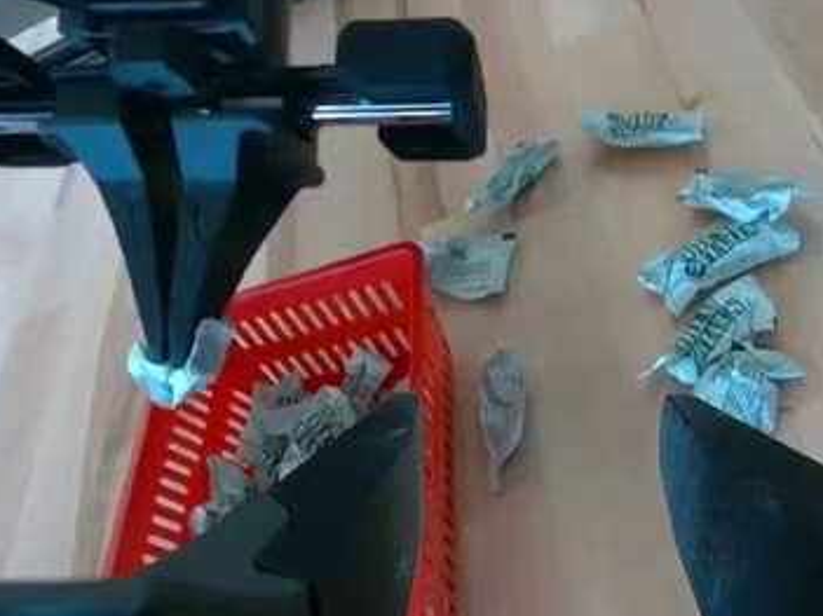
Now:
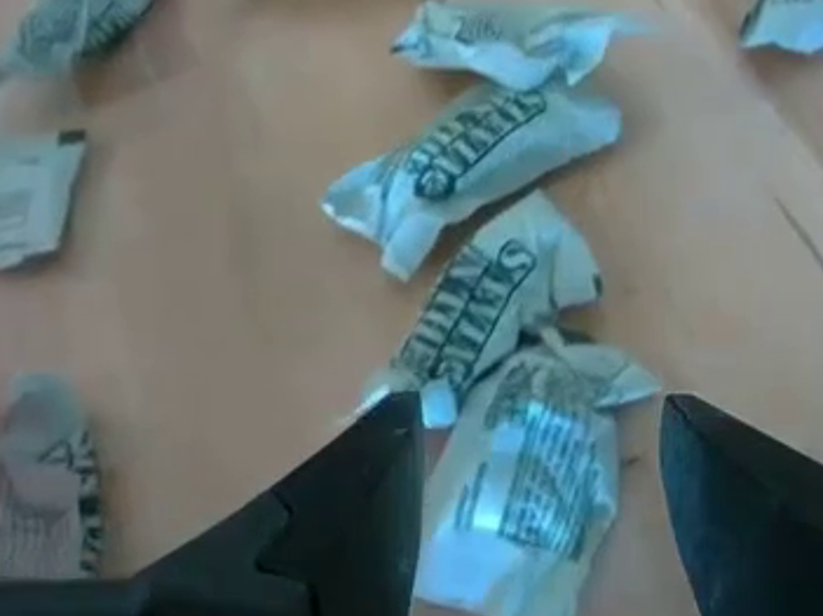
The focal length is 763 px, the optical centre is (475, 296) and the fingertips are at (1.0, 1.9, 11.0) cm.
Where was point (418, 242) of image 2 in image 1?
[684, 296]
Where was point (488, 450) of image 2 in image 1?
[711, 391]
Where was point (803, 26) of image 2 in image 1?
out of view
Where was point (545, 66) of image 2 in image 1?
[757, 211]
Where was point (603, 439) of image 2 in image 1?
[769, 393]
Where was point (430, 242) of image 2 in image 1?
[690, 296]
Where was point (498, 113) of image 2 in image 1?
[731, 234]
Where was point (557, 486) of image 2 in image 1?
[743, 411]
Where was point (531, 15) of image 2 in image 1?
[753, 184]
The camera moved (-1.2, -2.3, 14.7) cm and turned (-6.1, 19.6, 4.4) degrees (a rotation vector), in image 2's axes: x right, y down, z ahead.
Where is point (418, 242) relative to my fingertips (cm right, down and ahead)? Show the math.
Same point in image 1: (684, 296)
Lens distortion: small
Without the rotation = (684, 296) rotated by (6.1, -19.6, -4.4) degrees = (415, 209)
Disparity in y = 209 - 242 = -33 px
Pixels from centre = 209 - 296 = -87 px
Depth = (focal length * move down - pixels from centre * move ahead) / disparity = (763 * (-2.3) - (-87) * 14.7) / (-33) = (-1754.9 - (-1278.9)) / (-33) = -476 / (-33) = 14.4 cm
Right of the camera = (x - centre x) * depth / focal length = (418 - 475) * 14.4 / 763 = -1.1 cm
Down from the camera = (y - centre y) * depth / focal length = (242 - 296) * 14.4 / 763 = -1.0 cm
From the fingertips = (right, down, depth) - fingertips = (-1.1, -1.0, 14.4) - (1.0, 1.9, 11.0) = (-2.1, -2.9, 3.4) cm
Between the fingers? no
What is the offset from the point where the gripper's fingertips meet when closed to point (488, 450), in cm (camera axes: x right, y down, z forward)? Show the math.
Same point in image 1: (711, 391)
Lens distortion: small
Without the rotation = (711, 391) rotated by (6.1, -19.6, -4.4) degrees = (445, 299)
Disparity in y = 299 - 450 = -151 px
Pixels from centre = 299 - 296 = 3 px
Depth = (focal length * move down - pixels from centre * move ahead) / disparity = (763 * (-2.3) - 3 * 14.7) / (-151) = (-1754.9 - 44.1) / (-151) = -1799 / (-151) = 11.9 cm
Right of the camera = (x - centre x) * depth / focal length = (488 - 475) * 11.9 / 763 = 0.2 cm
Down from the camera = (y - centre y) * depth / focal length = (450 - 296) * 11.9 / 763 = 2.4 cm
From the fingertips = (right, down, depth) - fingertips = (0.2, 2.4, 11.9) - (1.0, 1.9, 11.0) = (-0.8, 0.5, 0.9) cm
Between the fingers? maybe
